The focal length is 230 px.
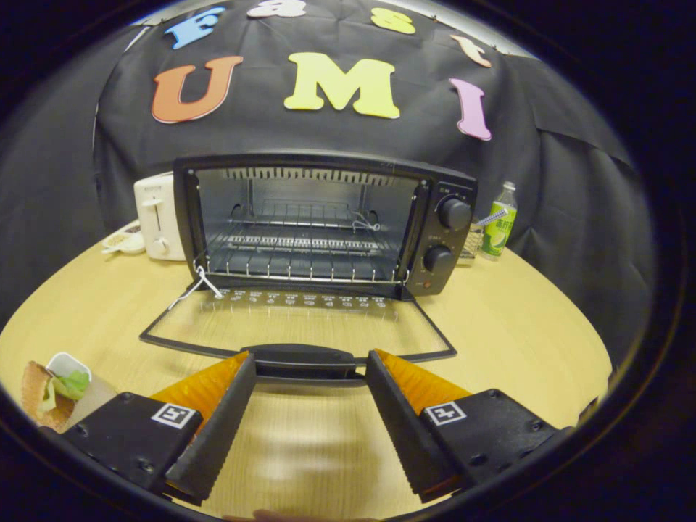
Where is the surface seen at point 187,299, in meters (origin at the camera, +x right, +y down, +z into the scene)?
(-0.220, 0.061, 0.264)

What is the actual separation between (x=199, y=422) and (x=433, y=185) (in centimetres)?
28.9

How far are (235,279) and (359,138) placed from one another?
59.6cm

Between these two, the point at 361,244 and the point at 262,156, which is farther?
the point at 361,244

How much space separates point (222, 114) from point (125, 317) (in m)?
0.667

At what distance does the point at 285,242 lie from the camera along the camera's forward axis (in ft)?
1.165

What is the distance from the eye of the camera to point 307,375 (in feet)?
0.494

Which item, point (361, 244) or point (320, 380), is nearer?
point (320, 380)

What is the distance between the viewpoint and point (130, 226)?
1.254 feet

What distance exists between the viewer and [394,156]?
655 mm

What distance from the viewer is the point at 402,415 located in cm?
7.6

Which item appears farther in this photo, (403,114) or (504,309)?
(403,114)

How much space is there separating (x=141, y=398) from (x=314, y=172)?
0.818ft

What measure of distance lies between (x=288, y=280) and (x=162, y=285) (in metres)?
0.215

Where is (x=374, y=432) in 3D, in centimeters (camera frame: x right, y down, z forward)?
(3.0, 15.9, 13.9)

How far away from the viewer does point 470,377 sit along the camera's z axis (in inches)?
8.09

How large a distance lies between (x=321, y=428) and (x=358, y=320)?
0.541 ft

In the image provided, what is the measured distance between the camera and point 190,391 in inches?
2.93

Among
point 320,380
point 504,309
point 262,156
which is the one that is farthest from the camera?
point 504,309

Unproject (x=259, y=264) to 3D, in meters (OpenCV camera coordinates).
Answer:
(-0.116, 0.006, 0.296)

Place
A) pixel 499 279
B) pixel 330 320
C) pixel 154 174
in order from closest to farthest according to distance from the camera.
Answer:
pixel 330 320, pixel 499 279, pixel 154 174

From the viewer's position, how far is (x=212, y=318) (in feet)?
0.797

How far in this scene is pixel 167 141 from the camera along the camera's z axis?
46.0 cm
